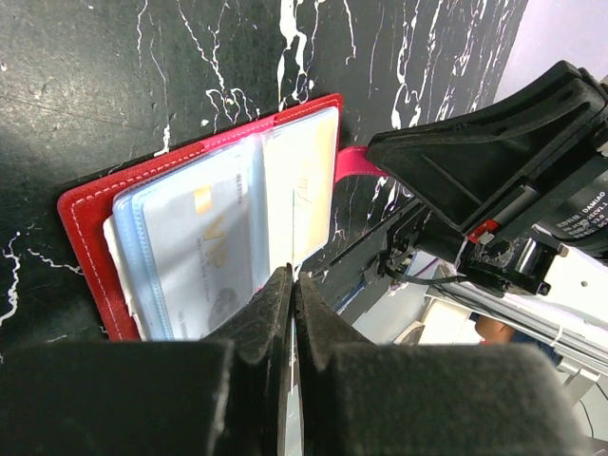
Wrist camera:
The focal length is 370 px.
Could you estimate how far the card holder at pixel (x=87, y=237) is from the camera?
=> 12.1 centimetres
Could you estimate how far the credit cards at pixel (x=304, y=180) is from the camera?
=> 20.7 centimetres
Find the depth of the spot at pixel (x=87, y=278).
=> 12.8 centimetres
Measure the straight-line distance from the spot at pixel (x=230, y=242) to the credit cards at pixel (x=304, y=180).
=> 5.8 centimetres
How much distance separates the camera from the spot at pixel (x=243, y=93)?
=> 16.0 centimetres
Range to the spot at pixel (x=230, y=242)?
=> 17.5 centimetres
What depth does the camera see the spot at pixel (x=168, y=63) at?
=> 12.7 centimetres
The spot at pixel (x=165, y=143) — depth?
=> 13.8 centimetres
